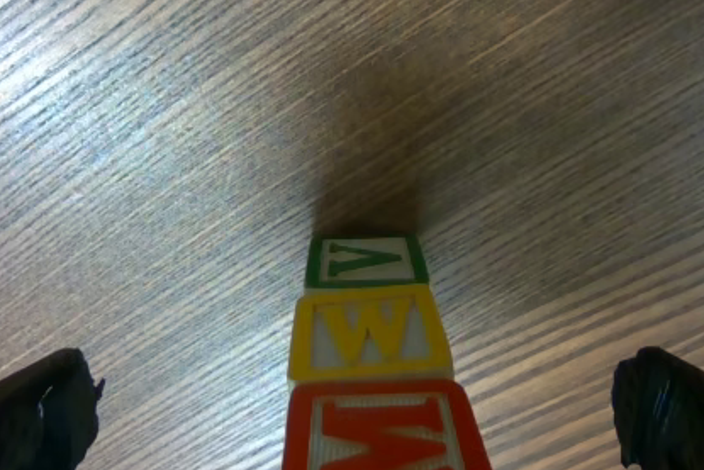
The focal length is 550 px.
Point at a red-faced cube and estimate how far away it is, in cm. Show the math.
Location: (379, 435)
Edges: (287, 434), (479, 434)
Size in pixels = 479 - 287 = 192 px
True size ~ 3.0 cm
Depth = focal length * true size / size in pixels = 550 * 3.0 / 192 = 8.6 cm
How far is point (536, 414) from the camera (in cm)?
17.5
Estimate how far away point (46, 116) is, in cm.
14.2
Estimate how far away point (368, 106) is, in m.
0.142
